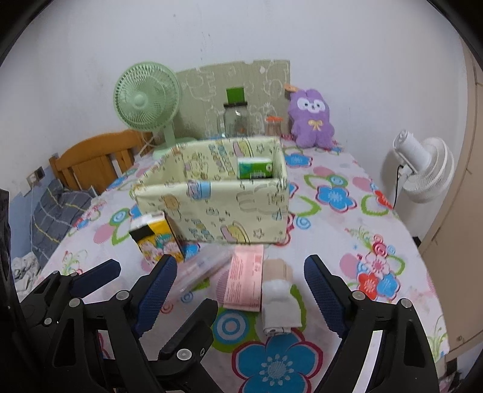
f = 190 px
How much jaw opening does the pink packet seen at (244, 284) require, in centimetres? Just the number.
3.8

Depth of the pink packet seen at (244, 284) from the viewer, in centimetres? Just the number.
19.3

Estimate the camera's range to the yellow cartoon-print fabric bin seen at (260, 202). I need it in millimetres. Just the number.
201

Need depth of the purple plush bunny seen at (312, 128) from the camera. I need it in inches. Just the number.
18.8

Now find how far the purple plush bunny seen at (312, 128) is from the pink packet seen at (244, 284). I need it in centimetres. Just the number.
47.1

